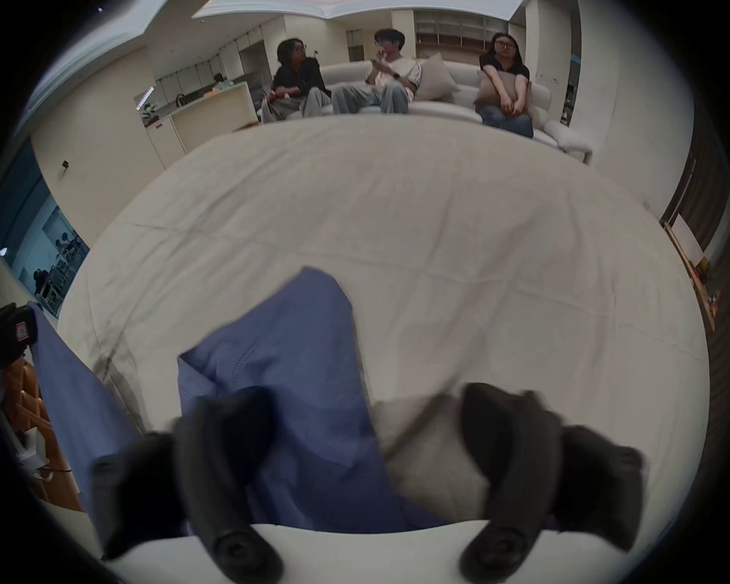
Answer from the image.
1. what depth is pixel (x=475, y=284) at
13.8 centimetres
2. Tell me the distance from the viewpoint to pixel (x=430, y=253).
15.7 centimetres
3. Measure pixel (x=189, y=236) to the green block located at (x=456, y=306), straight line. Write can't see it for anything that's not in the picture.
can't see it
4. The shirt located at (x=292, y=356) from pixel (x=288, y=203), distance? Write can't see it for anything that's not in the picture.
17.2 centimetres
